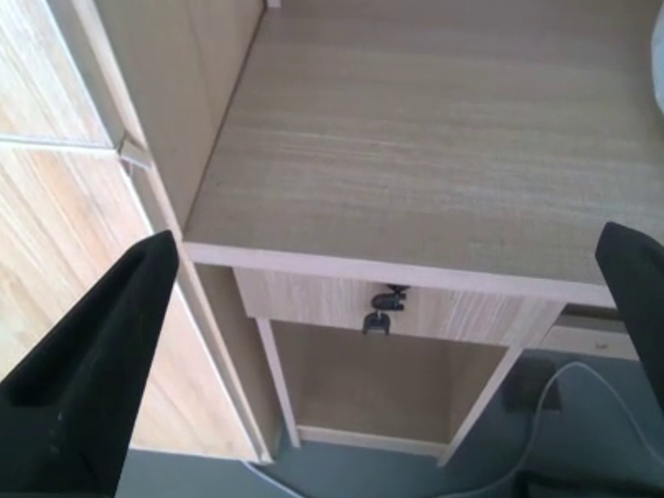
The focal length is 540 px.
1. Which is more close to camera, point column 332, row 363 or point column 104, row 65? Tell me briefly.
Point column 104, row 65.
2. Looking at this photo, what's the depth of point column 453, row 422 in millimeters? Tell me briefly.
Approximately 862 mm.
3. How far is it from point column 364, row 7 over to point column 211, row 111 in millimeters? Tell me briefly.
roughly 247 mm
4. Given 300 mm, is point column 364, row 7 nearer the camera than that?
No
